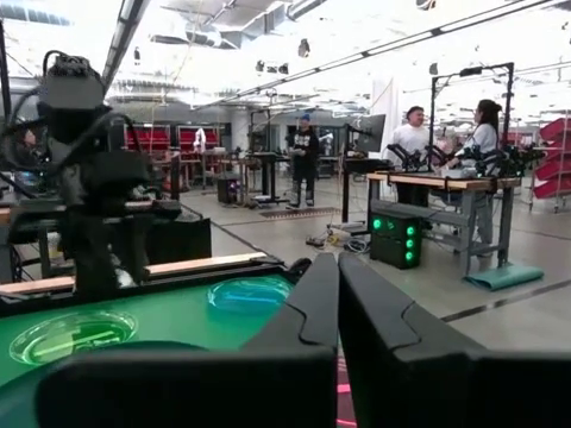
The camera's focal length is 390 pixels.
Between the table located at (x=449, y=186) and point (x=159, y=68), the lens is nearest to the table located at (x=449, y=186).
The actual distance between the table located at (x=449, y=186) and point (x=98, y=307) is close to 9.0 feet.
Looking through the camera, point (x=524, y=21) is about 15.6 feet away.
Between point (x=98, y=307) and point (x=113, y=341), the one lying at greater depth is point (x=98, y=307).
